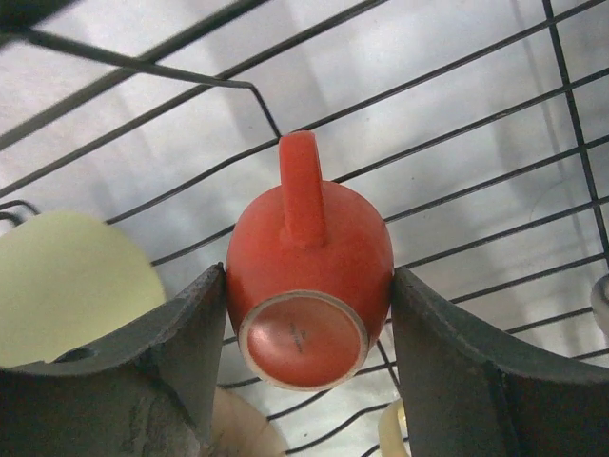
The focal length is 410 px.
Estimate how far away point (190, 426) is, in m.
0.097
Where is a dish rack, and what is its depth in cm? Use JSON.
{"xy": [592, 180], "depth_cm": 18.8}
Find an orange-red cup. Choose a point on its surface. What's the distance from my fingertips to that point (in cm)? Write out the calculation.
Where the fingertips would meet: pixel (310, 275), depth ≈ 14.9 cm
Orange-red cup: pixel (309, 254), depth ≈ 12.2 cm
Forward = object depth - fingertip depth = 12.2 - 14.9 = -2.7 cm
Right of the fingertips ≈ 0.0 cm
Down from the fingertips ≈ -0.9 cm
Straight-line distance = √(forward² + right² + down²) = √((-2.7)² + 0.0² + (-0.9)²) = 2.8 cm
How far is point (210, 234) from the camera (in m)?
0.226
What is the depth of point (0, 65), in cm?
20.6
